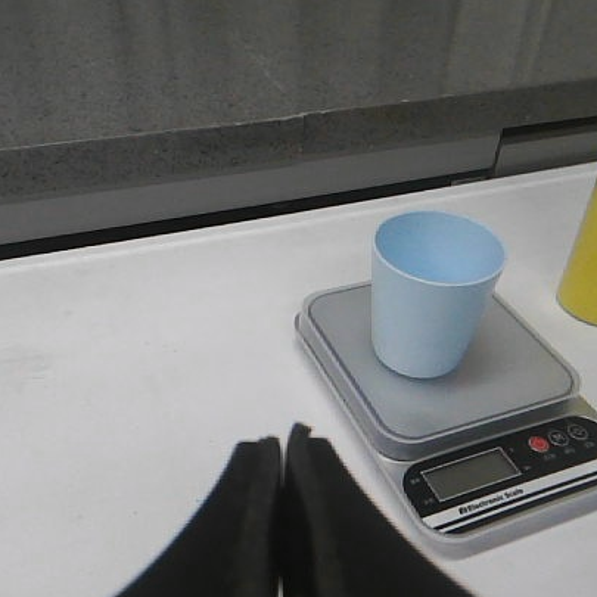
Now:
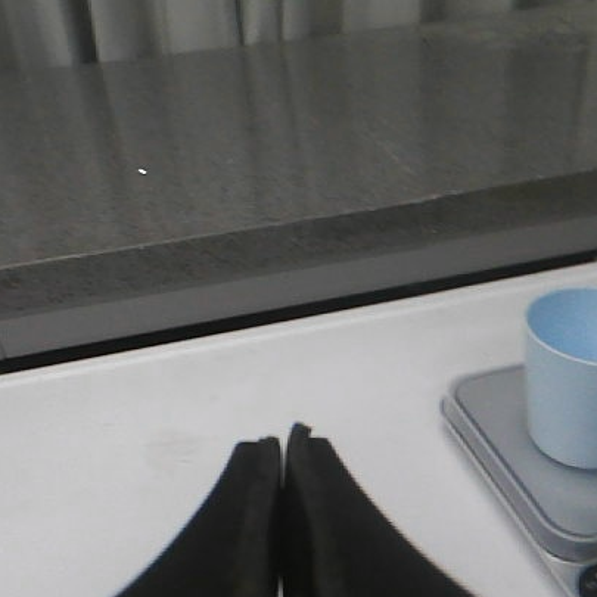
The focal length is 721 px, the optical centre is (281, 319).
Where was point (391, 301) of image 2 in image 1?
[256, 219]
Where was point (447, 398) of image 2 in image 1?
[301, 314]
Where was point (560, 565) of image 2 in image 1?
[390, 464]
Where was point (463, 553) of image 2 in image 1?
hidden
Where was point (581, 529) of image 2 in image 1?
[411, 432]
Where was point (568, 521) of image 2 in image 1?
[400, 425]
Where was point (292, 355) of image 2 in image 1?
[154, 271]
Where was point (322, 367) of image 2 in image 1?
[183, 283]
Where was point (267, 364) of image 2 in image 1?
[127, 280]
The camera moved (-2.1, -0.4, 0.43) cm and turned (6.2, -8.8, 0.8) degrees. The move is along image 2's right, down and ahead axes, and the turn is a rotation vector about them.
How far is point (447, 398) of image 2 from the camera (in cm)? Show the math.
In image 1: (301, 314)
Lens distortion: small
Corrected for the turn = (301, 314) rotated by (-6.2, 8.8, -0.8) degrees = (414, 392)
Disparity in x = 414 - 447 = -33 px
Pixels from centre = 414 - 281 = 133 px
Depth = (focal length · move right - pixels from centre · move ahead) / disparity = (721 · (-2.1) - 133 · 0.43) / (-33) = (-1514.1 - 57.19) / (-33) = -1571.29 / (-33) = 47.6 cm
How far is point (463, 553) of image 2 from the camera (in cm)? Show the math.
In image 1: hidden, so can't triangulate
Depth ≈ 41.7 cm
